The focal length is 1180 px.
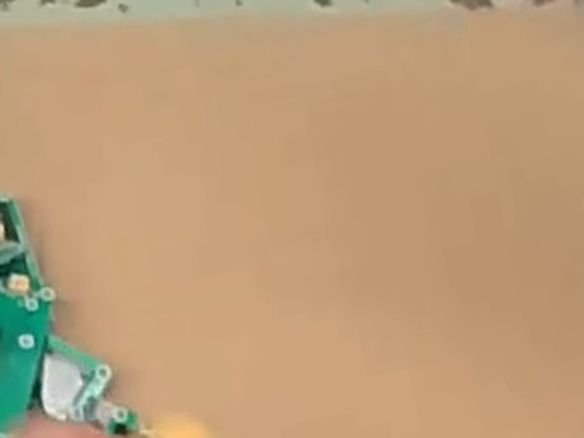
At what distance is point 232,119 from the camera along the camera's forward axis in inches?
15.26

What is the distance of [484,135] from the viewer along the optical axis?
378 mm

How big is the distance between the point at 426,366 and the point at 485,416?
0.024 meters

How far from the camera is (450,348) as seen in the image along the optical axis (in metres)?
0.367

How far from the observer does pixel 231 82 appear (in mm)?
393

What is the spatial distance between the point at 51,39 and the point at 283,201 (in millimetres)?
100

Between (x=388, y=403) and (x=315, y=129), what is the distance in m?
0.090

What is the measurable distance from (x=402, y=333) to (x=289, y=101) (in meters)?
0.085

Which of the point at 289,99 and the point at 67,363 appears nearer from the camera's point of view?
the point at 67,363

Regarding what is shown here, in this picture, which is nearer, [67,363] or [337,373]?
[67,363]

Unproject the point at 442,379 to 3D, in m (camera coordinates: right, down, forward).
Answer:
(0.047, 0.050, 0.366)

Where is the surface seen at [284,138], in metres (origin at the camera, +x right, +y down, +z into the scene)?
(-0.002, -0.026, 0.385)

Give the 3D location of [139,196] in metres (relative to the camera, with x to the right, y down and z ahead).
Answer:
(-0.048, -0.007, 0.379)

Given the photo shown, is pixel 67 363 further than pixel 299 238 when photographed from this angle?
No

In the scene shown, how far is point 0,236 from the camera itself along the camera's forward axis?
0.351 metres

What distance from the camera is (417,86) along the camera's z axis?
0.389 m

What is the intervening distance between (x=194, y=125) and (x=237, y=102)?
16mm

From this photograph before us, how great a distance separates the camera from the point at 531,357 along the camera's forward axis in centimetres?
36.1

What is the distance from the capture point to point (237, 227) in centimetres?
37.8

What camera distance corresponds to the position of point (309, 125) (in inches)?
15.17
